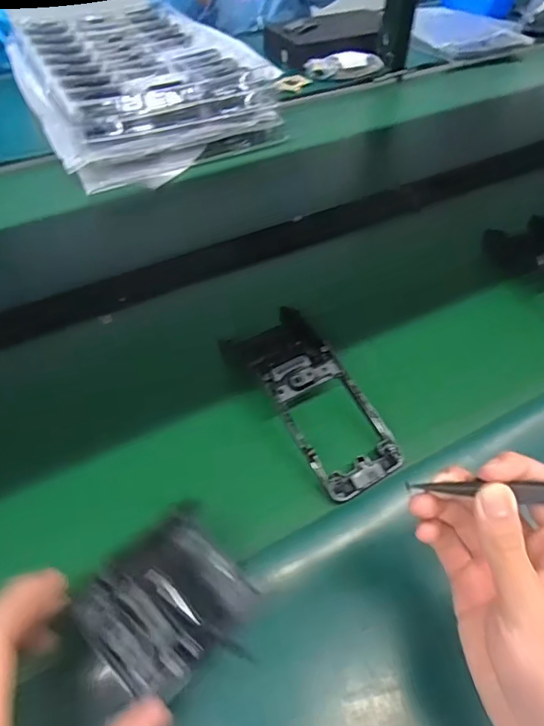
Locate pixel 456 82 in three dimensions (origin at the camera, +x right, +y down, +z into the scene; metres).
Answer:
(0.365, -0.556, 1.009)

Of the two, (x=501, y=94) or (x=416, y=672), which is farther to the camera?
(x=501, y=94)

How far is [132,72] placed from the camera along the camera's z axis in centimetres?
75.7

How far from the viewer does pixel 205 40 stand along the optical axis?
2.775ft

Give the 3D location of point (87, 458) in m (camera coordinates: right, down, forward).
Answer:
(-0.193, 0.100, 0.527)

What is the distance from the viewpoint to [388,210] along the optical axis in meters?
0.68

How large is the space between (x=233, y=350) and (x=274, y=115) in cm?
47.9

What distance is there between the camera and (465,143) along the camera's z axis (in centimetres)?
109.4

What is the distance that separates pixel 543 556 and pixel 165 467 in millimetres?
416

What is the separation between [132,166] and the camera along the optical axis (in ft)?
2.29

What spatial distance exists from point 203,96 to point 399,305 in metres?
0.39

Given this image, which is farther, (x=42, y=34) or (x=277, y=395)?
(x=42, y=34)

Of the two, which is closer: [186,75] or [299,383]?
[299,383]

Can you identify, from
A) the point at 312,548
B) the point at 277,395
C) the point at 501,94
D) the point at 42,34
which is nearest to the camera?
the point at 312,548

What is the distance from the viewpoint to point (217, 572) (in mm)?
332

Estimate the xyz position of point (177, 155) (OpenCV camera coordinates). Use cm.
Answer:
(-13.3, -29.2, 71.5)

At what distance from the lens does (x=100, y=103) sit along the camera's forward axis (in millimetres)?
650

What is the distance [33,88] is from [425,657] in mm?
886

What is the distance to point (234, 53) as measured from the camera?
78.2 centimetres

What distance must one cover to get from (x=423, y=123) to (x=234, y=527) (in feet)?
2.88

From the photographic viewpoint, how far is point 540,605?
9.21 inches

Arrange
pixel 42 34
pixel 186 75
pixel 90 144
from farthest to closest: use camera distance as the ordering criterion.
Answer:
pixel 42 34 → pixel 186 75 → pixel 90 144

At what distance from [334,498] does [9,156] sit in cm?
103.1
